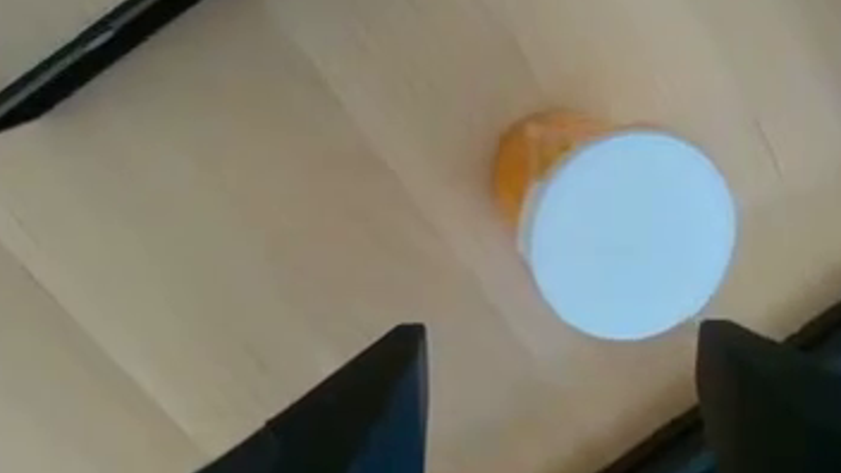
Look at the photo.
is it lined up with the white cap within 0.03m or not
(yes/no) yes
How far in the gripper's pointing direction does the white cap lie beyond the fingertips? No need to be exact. approx. 0.05m
